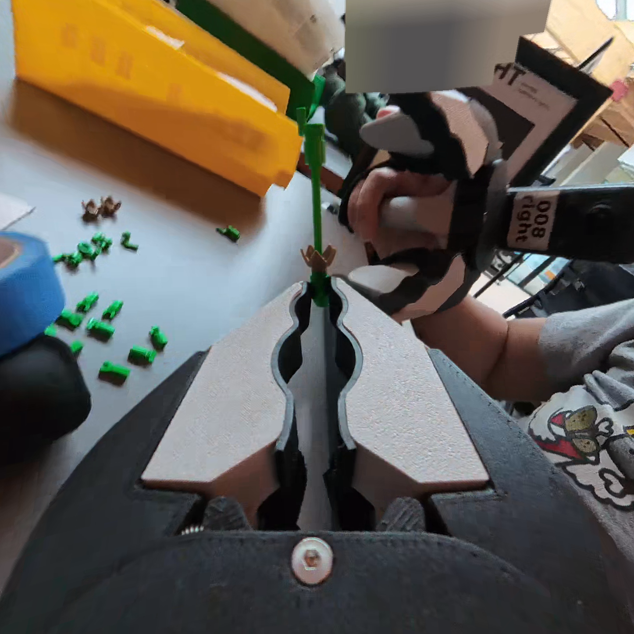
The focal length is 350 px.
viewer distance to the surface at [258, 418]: 7.7 centimetres.
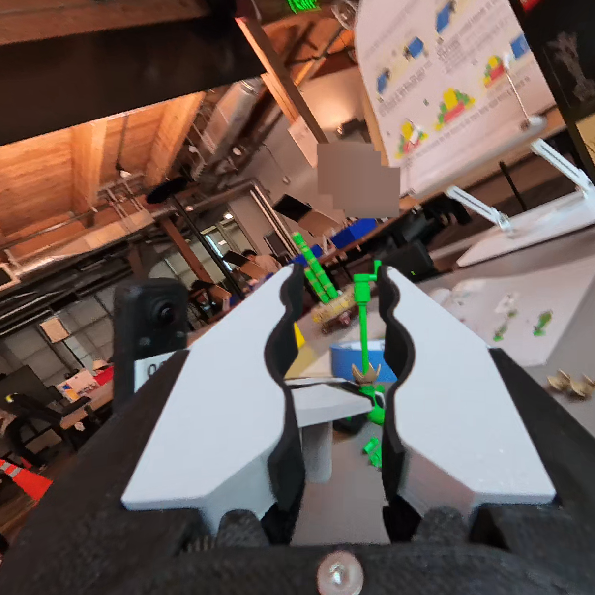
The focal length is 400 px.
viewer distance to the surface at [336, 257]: 305.4 centimetres.
